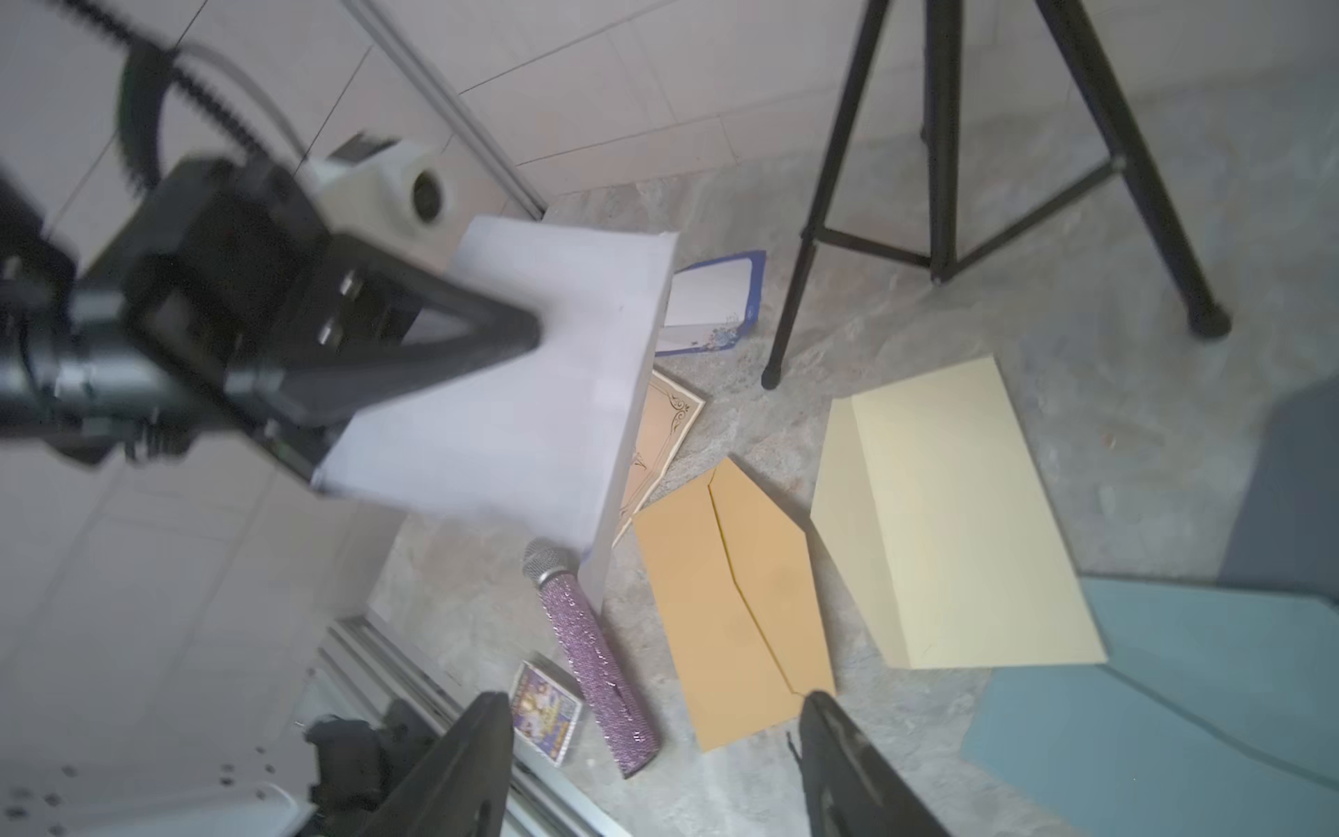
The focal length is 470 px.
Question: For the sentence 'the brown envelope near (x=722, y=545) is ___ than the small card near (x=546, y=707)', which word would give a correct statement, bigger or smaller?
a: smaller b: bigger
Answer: b

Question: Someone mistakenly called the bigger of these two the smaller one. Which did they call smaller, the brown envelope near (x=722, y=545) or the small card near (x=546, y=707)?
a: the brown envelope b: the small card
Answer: a

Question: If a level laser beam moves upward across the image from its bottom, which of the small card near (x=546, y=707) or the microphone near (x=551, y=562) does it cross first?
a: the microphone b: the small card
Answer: b

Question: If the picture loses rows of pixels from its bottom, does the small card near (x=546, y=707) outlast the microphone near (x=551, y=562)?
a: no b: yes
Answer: a

